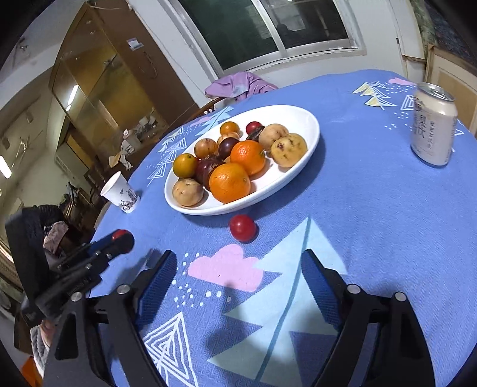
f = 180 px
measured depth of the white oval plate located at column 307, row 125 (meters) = 0.24
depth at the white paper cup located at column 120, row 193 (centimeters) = 35
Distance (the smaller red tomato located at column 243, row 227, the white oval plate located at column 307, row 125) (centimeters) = 18
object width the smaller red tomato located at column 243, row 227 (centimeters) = 3
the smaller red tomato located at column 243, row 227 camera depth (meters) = 0.18
